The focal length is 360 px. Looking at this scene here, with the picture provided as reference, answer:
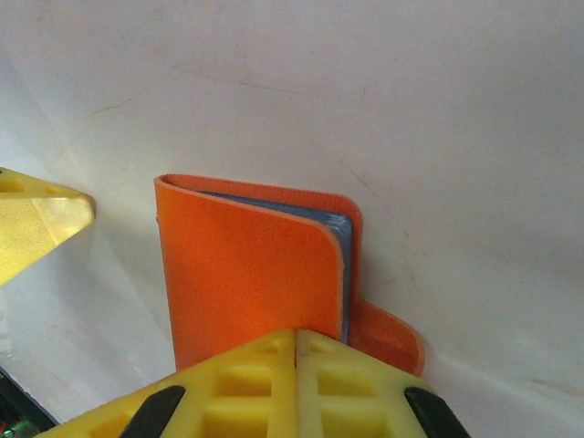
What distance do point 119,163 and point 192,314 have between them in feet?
0.225

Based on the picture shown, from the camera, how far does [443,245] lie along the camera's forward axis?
0.087 metres

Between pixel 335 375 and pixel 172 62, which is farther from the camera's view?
pixel 172 62

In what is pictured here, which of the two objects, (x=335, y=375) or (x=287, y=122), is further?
(x=287, y=122)

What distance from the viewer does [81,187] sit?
0.163 m

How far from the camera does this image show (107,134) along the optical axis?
14.2cm

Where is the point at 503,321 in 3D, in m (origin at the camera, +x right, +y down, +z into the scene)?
(0.051, 0.024, 0.085)

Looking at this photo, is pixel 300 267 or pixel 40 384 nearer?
pixel 300 267

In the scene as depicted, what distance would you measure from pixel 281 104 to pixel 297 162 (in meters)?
0.017

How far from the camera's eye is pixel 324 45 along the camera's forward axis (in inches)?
3.46

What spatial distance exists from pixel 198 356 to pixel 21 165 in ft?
0.480

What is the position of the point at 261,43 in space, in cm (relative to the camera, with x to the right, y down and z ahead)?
(-0.8, -4.8, 9.7)

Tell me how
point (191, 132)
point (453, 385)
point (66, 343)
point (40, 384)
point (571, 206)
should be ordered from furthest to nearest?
point (40, 384) > point (66, 343) > point (191, 132) > point (453, 385) > point (571, 206)

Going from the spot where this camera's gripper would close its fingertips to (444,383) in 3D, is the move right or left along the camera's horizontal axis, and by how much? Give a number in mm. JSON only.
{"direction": "right", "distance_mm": 41}

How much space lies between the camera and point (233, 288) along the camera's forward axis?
0.347 feet

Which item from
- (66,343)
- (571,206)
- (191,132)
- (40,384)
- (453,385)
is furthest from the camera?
(40,384)

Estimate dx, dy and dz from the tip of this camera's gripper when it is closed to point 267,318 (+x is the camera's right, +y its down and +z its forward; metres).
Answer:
(-0.008, -0.006, 0.007)

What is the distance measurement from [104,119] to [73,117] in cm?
2.2

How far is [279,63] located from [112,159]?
8.7 cm

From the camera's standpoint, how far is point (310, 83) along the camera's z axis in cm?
9.3

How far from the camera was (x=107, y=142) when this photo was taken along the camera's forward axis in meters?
0.144

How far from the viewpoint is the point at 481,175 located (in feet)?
0.257

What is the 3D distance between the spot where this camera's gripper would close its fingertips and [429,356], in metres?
0.037

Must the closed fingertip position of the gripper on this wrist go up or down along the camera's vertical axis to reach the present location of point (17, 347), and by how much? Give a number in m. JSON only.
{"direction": "down", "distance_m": 0.067}

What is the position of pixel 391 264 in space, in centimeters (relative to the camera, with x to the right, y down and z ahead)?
(2.7, 1.2, 9.5)

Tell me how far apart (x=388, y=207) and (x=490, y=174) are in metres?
0.024

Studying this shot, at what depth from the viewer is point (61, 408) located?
26.6 cm
